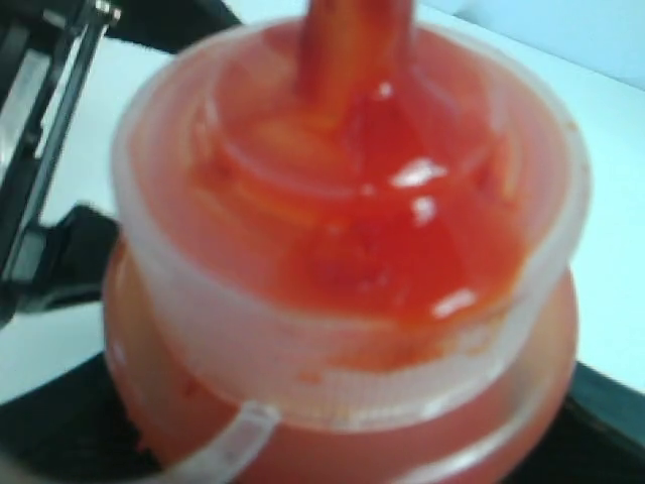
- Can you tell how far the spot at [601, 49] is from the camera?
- Roughly 458mm
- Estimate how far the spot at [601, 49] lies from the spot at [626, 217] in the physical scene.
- Roughly 217mm
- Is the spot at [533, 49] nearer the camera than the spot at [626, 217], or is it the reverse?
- The spot at [626, 217]
